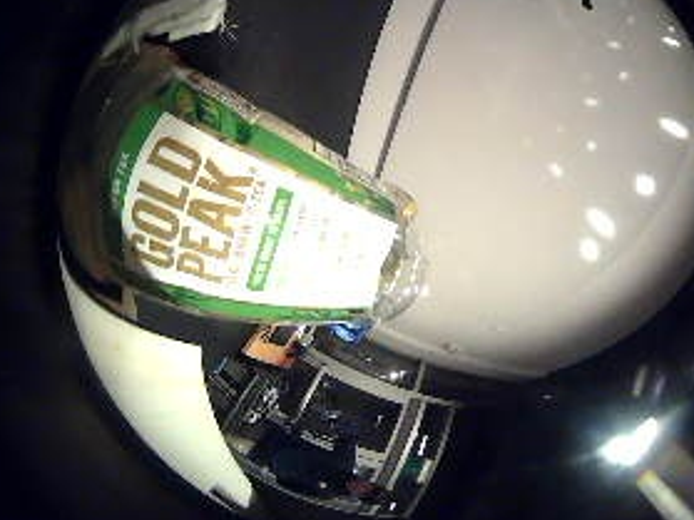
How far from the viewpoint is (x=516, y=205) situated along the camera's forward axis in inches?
21.32

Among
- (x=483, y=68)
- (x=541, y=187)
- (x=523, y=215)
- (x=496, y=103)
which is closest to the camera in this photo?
(x=483, y=68)

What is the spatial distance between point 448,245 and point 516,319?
0.990 meters

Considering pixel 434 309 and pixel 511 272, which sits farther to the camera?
pixel 434 309

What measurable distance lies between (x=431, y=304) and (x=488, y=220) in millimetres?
837

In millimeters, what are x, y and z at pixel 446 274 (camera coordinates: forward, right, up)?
(1020, 563, -109)

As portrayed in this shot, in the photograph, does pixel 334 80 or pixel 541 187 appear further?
pixel 541 187

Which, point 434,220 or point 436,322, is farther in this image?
point 436,322

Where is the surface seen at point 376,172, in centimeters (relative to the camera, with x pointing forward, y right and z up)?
(74.0, 11.9, 36.5)

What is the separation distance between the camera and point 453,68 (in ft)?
1.024

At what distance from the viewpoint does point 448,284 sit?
42.41 inches

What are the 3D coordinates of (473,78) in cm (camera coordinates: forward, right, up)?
(30.5, 36.2, 52.7)

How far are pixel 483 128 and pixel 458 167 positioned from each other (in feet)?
0.574

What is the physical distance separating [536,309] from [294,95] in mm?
1741

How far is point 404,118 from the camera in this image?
0.516 meters

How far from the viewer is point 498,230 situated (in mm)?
660

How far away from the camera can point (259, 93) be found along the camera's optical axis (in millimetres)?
252

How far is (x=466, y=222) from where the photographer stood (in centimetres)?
71.1

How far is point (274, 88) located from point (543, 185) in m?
0.902

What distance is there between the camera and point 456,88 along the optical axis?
0.357 metres

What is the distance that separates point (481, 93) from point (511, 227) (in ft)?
1.888

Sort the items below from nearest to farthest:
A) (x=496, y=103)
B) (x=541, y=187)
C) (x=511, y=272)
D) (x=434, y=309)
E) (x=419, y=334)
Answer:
(x=496, y=103) → (x=541, y=187) → (x=511, y=272) → (x=434, y=309) → (x=419, y=334)

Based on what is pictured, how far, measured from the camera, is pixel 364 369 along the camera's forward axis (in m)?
3.457
